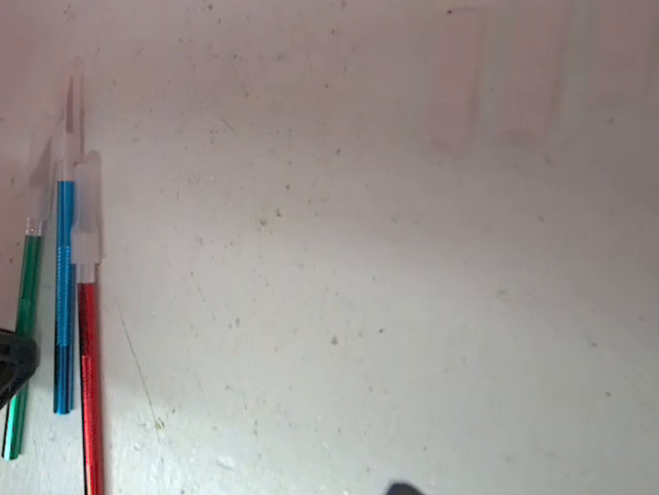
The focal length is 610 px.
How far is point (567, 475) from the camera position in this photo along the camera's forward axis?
21.8cm

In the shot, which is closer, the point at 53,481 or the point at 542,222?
the point at 542,222

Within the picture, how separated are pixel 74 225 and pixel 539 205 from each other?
0.17m

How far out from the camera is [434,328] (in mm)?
226

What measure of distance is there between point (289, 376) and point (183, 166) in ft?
0.28

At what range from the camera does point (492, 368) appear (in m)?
0.22

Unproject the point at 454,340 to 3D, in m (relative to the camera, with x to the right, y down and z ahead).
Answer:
(0.034, 0.026, 0.224)

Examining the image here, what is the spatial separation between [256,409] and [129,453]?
57 mm

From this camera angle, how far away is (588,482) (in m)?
0.22

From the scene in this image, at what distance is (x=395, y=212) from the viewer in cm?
22.8

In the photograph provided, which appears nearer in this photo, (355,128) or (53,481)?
(355,128)

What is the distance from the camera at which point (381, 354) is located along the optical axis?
0.23 meters

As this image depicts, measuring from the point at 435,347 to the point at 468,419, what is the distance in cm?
2.1

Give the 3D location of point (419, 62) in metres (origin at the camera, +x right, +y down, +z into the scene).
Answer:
(0.028, -0.059, 0.228)

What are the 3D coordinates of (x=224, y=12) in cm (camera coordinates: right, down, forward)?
(-4.0, -8.8, 24.2)

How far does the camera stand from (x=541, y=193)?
221 mm

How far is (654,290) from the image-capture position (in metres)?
0.22

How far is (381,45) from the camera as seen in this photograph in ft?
0.75

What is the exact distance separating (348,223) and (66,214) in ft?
0.38

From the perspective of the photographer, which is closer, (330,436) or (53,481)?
(330,436)
